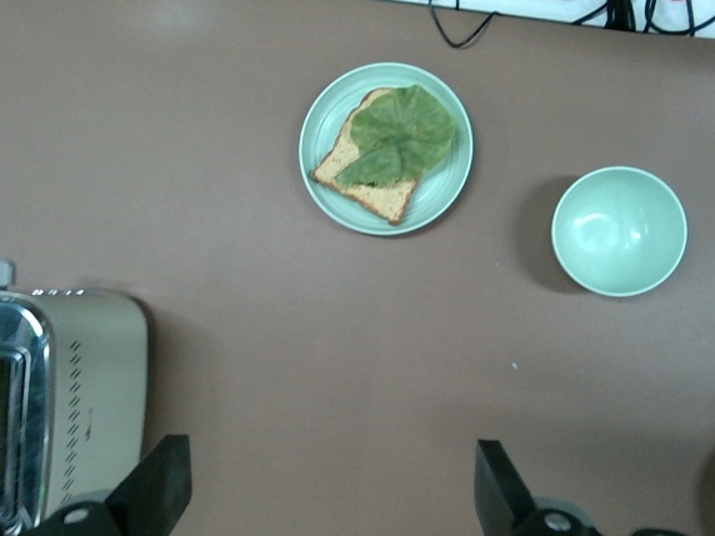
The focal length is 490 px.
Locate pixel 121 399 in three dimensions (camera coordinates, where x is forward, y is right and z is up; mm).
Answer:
(534, -262, -146)

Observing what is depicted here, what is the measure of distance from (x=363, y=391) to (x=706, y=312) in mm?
398

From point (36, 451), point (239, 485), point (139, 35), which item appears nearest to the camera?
point (36, 451)

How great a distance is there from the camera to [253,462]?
0.58m

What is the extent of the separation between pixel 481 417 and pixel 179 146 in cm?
49.3

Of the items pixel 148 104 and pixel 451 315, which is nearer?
pixel 451 315

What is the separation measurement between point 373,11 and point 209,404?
51.7 centimetres

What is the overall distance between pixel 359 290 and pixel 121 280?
300mm

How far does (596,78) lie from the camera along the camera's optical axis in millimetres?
557

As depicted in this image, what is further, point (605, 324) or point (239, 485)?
point (239, 485)

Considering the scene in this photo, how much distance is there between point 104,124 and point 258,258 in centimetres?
26.6

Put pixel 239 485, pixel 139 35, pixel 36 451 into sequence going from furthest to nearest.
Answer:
pixel 139 35 > pixel 239 485 > pixel 36 451

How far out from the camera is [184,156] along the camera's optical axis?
1.996ft

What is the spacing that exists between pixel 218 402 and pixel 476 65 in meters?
0.51

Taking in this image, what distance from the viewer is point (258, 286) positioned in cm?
59.0

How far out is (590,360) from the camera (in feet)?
1.78

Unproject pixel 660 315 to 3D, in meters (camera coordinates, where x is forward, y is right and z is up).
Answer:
(0.536, 0.342, -0.054)

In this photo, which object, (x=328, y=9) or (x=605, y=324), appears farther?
(x=328, y=9)

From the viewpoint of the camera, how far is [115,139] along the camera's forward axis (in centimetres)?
62.0

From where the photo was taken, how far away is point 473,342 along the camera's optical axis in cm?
55.8

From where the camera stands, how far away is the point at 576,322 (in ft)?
1.79

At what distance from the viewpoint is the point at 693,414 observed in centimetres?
52.7

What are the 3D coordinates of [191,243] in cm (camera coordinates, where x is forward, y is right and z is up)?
(60.2, -20.5, 3.1)
